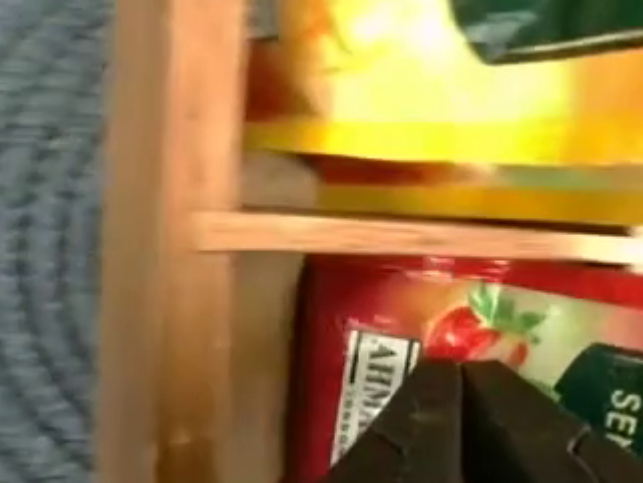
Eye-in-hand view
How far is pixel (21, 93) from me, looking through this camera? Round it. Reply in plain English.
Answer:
The camera is 0.11 meters from pixel (21, 93).
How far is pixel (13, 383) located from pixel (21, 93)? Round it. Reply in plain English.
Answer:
Estimated: 0.05 meters.
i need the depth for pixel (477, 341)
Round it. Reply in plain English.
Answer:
It's 0.11 meters away.
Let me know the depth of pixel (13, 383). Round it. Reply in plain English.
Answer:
0.11 meters or so.
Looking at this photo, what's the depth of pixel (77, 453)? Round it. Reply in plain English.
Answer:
Estimated at 0.11 meters.
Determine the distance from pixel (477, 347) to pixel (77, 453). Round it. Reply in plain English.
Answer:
0.07 meters or so.
